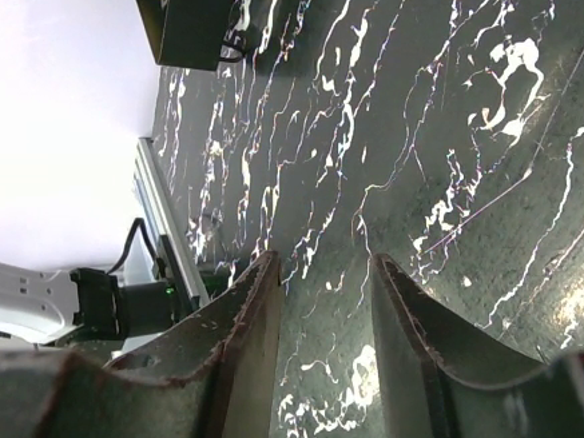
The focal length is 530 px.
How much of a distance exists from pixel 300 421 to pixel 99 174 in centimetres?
61.1

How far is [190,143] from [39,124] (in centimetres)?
30.1

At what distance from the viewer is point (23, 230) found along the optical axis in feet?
2.950

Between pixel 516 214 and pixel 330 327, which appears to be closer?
pixel 516 214

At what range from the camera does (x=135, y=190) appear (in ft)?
2.907

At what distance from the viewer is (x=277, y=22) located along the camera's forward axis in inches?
15.65

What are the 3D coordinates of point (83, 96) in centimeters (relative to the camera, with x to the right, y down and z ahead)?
(-30.0, -17.7, 76.7)

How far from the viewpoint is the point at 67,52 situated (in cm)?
71.4

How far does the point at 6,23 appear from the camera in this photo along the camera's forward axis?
0.666m

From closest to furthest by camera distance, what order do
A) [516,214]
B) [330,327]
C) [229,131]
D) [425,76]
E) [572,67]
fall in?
[572,67], [516,214], [425,76], [330,327], [229,131]

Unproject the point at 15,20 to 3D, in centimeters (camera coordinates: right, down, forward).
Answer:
(-34.7, -25.0, 66.6)

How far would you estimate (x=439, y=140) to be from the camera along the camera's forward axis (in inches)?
9.85

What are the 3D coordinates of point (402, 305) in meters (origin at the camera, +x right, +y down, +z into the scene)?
(0.021, 0.016, 0.100)

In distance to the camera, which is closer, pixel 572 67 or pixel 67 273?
pixel 572 67

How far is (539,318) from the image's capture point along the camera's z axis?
205 millimetres

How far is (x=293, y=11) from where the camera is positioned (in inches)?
14.74

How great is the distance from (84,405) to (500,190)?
0.209 meters

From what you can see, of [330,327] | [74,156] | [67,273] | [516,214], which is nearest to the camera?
[516,214]

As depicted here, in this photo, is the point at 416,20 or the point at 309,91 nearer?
the point at 416,20

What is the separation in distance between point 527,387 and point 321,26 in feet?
1.092

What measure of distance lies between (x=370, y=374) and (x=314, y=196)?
0.122 metres

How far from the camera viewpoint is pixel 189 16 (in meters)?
0.416

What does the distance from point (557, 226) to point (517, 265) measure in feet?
0.085
